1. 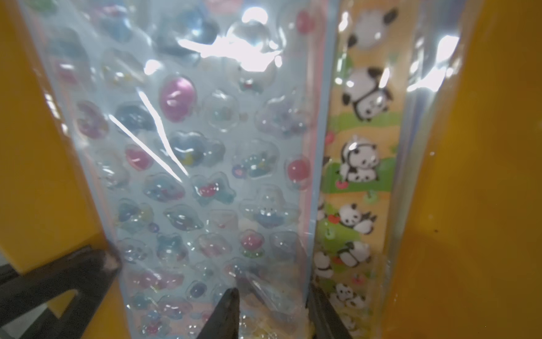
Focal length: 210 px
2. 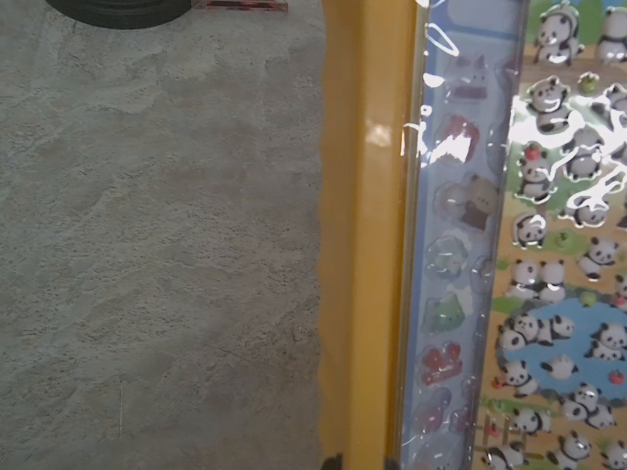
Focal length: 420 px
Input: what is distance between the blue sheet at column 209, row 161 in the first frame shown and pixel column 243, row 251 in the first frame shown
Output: roughly 48 millimeters
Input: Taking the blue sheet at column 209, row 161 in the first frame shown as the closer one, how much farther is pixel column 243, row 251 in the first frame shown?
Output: Just about 22 millimeters.
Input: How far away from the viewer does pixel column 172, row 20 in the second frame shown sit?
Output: That's 307 millimeters.
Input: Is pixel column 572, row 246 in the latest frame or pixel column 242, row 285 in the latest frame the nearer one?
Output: pixel column 572, row 246 in the latest frame
